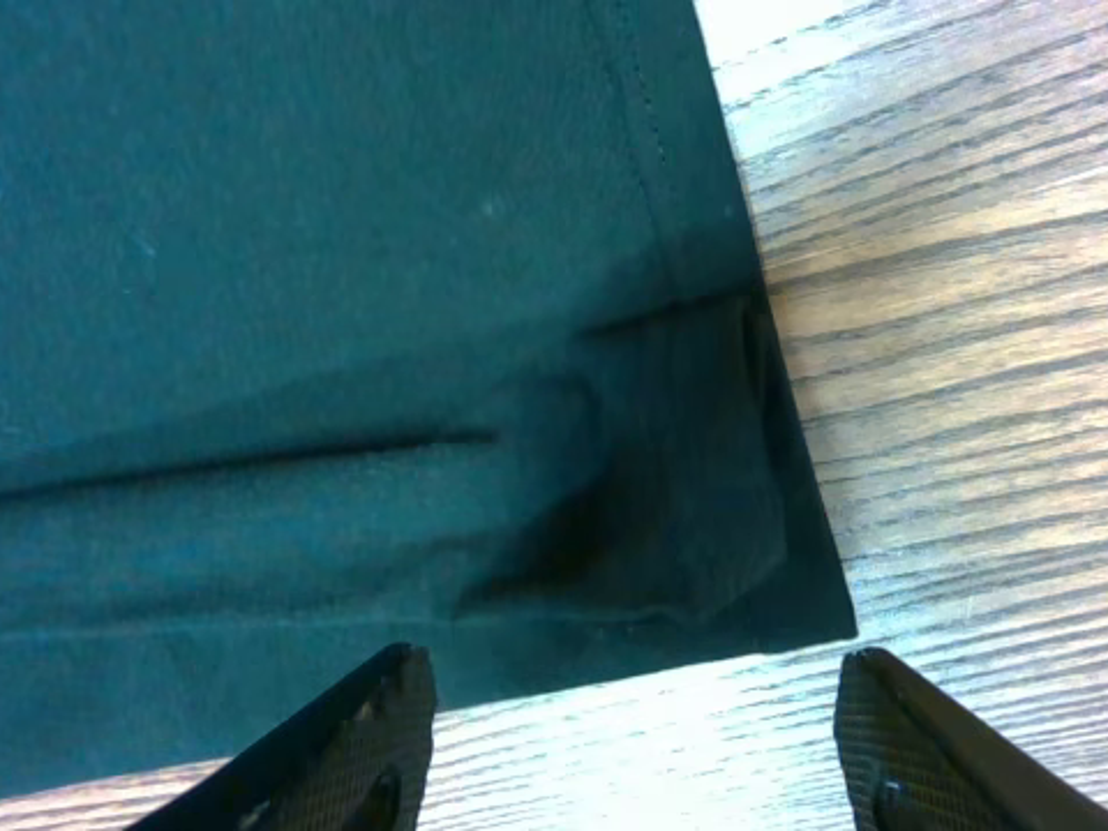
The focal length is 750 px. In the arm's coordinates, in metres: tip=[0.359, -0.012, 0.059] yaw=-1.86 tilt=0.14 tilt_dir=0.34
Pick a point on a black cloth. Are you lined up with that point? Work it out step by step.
Black cloth: pixel (345, 379)
Spot straight below the gripper: (659, 488)
Gap right in the picture ≈ -0.066 m
Gap up in the picture ≈ 0.020 m
Picture right, in the arm's axes = (cos(yaw), sin(yaw)) = (cos(-1.86), sin(-1.86)) = (-0.285, -0.958)
Picture up, in the arm's axes = (-sin(yaw), cos(yaw)) = (0.958, -0.285)
Move = gap right × picture right + gap up × picture up = -0.066 × (-0.285, -0.958) + 0.020 × (0.958, -0.285) = (0.038, 0.058) m
Goal = tip + move = (0.359, -0.012) + (0.038, 0.058) = (0.397, 0.046) m
Length of the move = √(0.038² + 0.058²) = 0.069 m
Lined up (within 0.02 m)? 0.069 ≥ 0.02, so no
